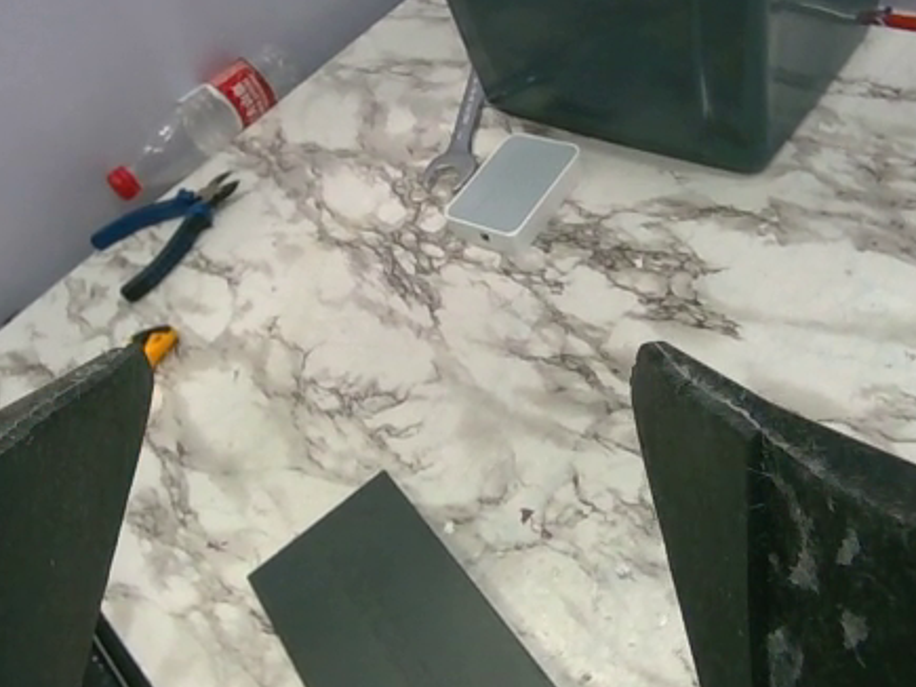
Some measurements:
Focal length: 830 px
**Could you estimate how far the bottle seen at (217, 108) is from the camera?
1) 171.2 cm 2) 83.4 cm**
2

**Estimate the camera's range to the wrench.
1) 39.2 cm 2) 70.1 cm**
2

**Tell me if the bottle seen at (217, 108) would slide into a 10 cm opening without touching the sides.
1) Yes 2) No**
1

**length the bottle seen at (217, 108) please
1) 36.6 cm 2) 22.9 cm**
2

